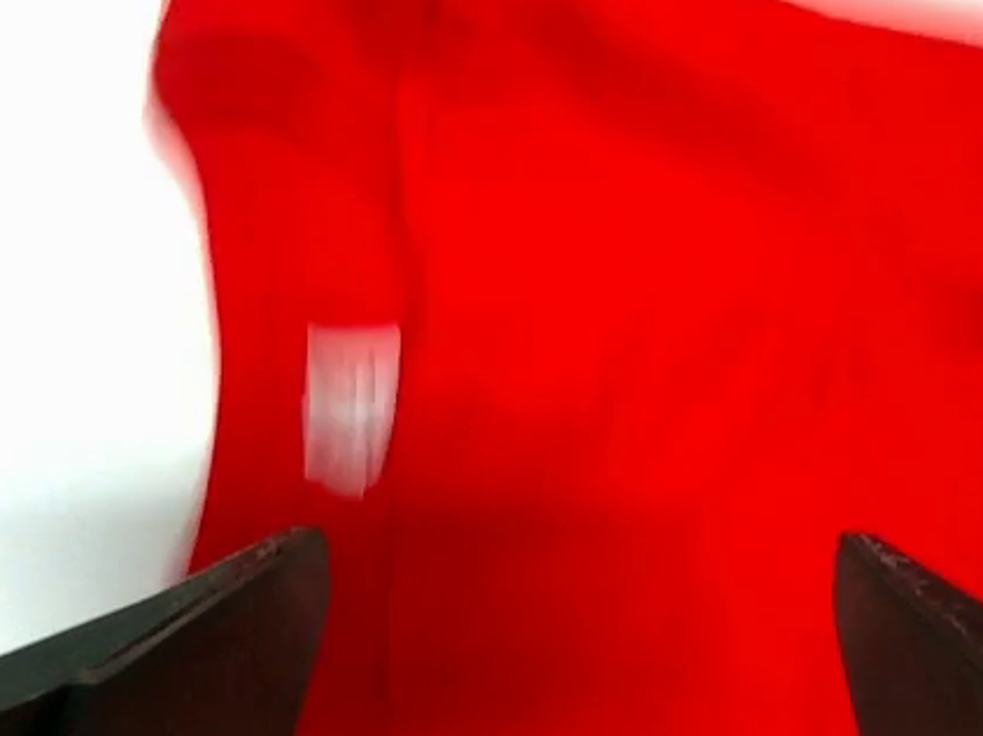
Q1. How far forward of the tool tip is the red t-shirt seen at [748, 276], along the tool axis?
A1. Still 14.7 cm.

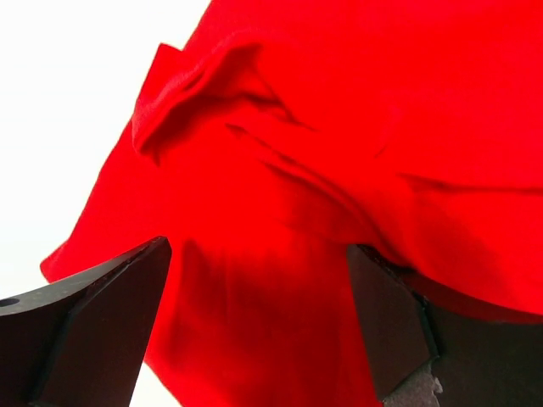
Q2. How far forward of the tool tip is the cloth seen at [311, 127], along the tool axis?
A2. Still 3.6 cm.

